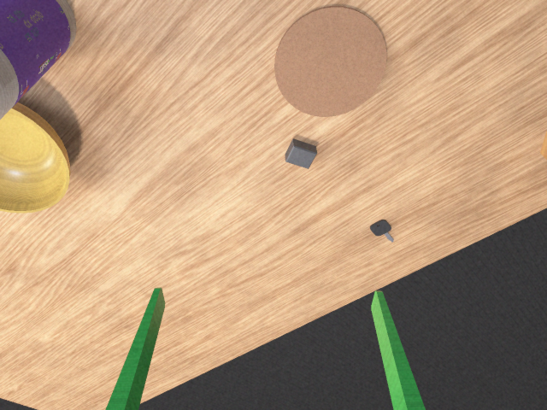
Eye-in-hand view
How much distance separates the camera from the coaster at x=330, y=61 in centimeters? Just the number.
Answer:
37.3
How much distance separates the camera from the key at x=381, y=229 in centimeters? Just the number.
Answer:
52.2
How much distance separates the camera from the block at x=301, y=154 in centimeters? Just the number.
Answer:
42.6
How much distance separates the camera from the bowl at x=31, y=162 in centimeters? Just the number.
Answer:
43.8
